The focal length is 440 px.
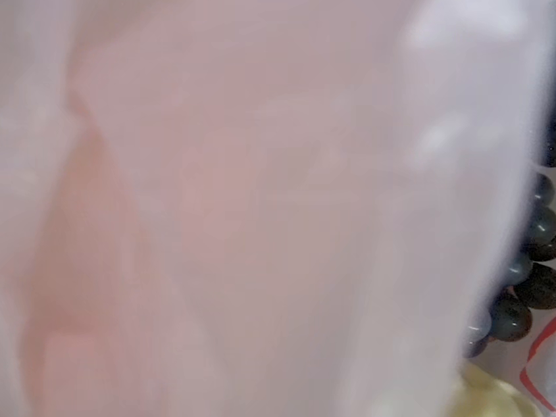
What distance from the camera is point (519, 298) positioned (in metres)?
0.223

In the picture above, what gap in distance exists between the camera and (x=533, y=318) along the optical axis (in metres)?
0.224

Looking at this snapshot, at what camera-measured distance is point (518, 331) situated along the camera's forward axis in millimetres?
219

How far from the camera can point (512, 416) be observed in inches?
6.10
